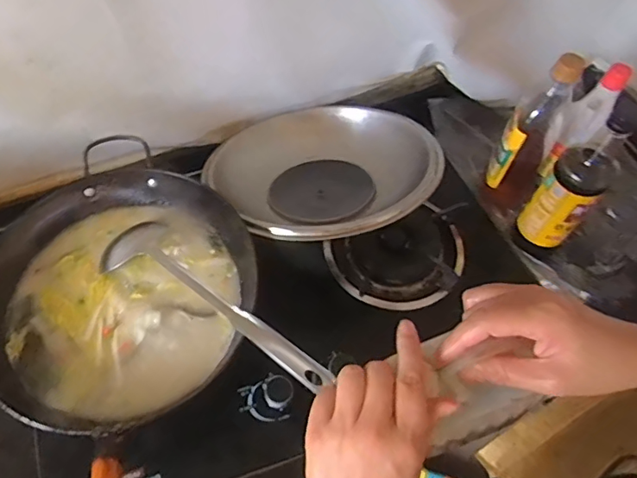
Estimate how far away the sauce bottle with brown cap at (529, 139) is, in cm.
76.3
